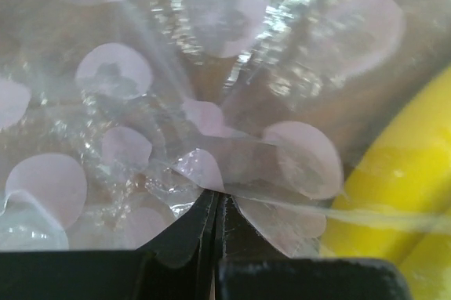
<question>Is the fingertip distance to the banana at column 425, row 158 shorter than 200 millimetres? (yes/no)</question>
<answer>Yes</answer>
